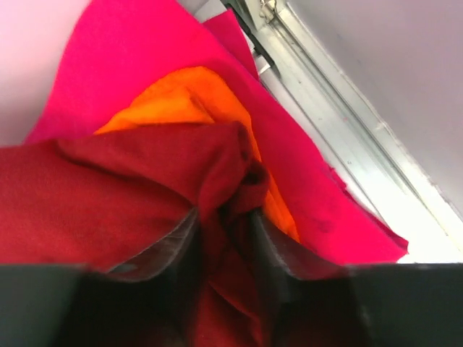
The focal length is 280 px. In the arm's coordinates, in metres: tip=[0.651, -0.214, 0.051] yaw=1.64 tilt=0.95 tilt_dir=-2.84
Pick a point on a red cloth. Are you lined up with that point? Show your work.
Red cloth: at (126, 43)
Going straight down, the gripper lands at: (226, 213)
Offset right in the image ≈ -0.072 m
Offset up in the image ≈ 0.108 m
Image right, in the arm's axes = (cos(yaw), sin(yaw)) = (cos(1.64), sin(1.64)) = (-0.069, 0.998)
Image up, in the arm's axes = (-sin(yaw), cos(yaw)) = (-0.998, -0.069)
Move = offset right * image right + offset up * image up = -0.072 * (-0.069, 0.998) + 0.108 * (-0.998, -0.069) = (-0.103, -0.079) m
New position = tip + move = (0.651, -0.214) + (-0.103, -0.079) = (0.548, -0.293) m
Length of the move = sqrt((-0.103)^2 + (-0.079)^2) = 0.130 m
Lined up (within 0.02 m)? 0.130 >= 0.02, so no
